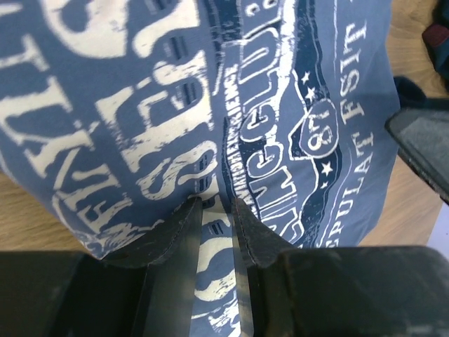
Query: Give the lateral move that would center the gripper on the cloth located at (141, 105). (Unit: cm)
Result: Left by 2.7cm
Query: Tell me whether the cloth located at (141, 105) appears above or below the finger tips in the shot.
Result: Above
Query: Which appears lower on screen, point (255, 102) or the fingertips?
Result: The fingertips
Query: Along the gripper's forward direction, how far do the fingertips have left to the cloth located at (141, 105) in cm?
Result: 0.6cm
